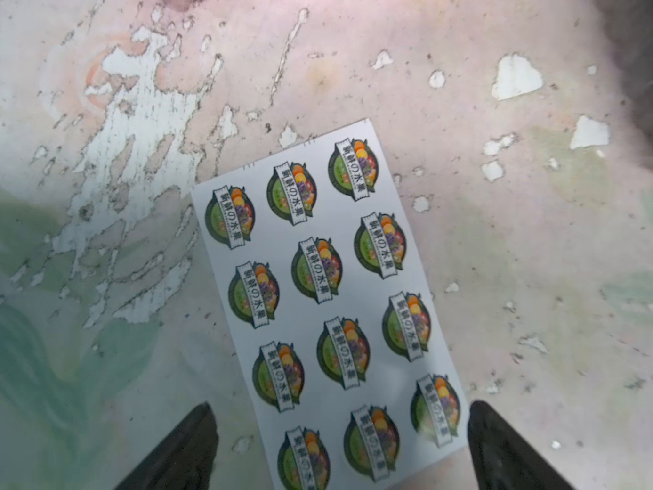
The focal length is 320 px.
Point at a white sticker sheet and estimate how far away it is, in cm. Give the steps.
Pixel: (349, 371)
Edge pixels: (235, 349), (428, 287)
Size in pixels = √((428 − 235)² + (349 − 287)²) = 203 px
Physical size ≈ 7.3 cm
Distance = focal length × physical size / size in pixels = 320 × 7.3 / 203 = 11.5 cm
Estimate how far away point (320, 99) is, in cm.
12.4
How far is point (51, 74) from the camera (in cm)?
12.6
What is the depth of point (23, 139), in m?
0.12
